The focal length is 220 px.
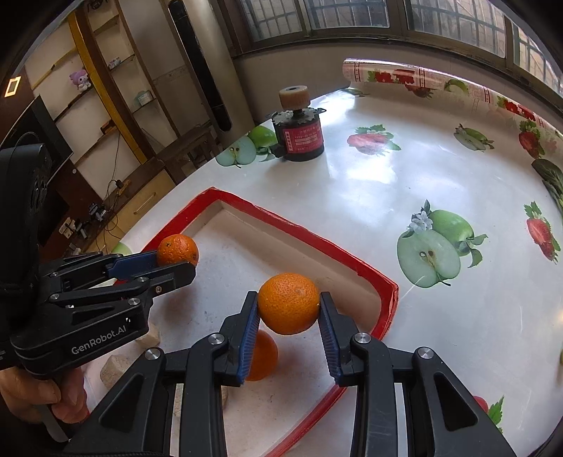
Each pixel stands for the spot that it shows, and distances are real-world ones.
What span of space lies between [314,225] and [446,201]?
0.464 ft

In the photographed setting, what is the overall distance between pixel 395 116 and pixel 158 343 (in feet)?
1.48

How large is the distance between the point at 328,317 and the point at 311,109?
24.4 centimetres

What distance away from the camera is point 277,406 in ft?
0.37

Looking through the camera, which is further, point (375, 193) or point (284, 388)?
point (375, 193)

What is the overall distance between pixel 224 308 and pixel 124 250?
172mm

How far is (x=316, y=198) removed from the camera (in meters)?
0.21

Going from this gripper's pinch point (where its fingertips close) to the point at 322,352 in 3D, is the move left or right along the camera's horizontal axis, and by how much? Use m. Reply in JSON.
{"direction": "right", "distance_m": 0.022}

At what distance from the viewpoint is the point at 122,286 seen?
96 mm

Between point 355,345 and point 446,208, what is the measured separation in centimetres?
17.8

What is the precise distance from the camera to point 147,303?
99mm

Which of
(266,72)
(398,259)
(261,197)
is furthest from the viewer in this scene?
(266,72)

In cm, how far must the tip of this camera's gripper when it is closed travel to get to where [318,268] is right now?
4.5

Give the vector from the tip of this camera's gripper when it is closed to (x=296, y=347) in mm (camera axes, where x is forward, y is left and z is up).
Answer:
(6, -5, -35)

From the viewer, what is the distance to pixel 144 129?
136.5 centimetres

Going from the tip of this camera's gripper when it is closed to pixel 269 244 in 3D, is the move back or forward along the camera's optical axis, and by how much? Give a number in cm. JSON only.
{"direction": "forward", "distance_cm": 6.1}

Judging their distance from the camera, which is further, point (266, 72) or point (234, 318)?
point (266, 72)

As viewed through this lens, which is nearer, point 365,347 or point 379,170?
point 365,347

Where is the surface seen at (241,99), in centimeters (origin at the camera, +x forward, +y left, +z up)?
(153.6, 38.6, 122.5)

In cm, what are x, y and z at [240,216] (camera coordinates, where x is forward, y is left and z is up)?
(21.3, 4.7, 2.6)

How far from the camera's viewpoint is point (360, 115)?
0.31m

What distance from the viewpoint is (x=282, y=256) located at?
0.588 feet

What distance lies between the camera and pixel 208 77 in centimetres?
123.0

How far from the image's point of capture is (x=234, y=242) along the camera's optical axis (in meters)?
0.20

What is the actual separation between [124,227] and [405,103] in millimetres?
1781

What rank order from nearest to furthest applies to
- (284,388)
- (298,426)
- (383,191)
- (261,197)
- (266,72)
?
(298,426) → (284,388) → (383,191) → (261,197) → (266,72)

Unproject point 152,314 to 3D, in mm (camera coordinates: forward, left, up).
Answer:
(172, 130, -70)
